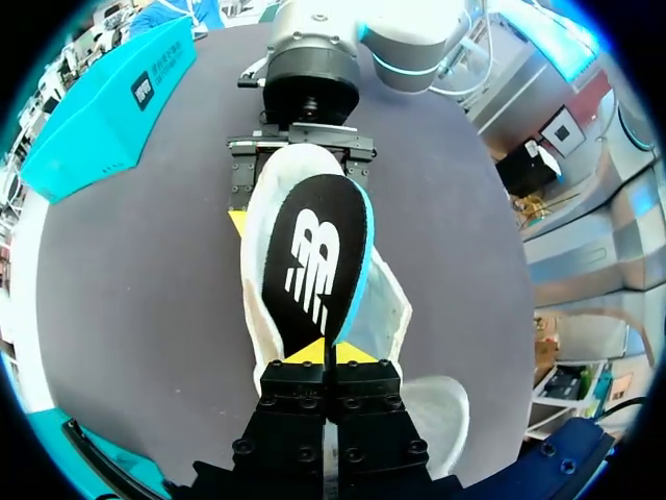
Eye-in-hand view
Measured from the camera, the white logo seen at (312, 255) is 0.109 meters away.
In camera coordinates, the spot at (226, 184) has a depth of 0.224 meters.
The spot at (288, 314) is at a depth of 0.112 meters.
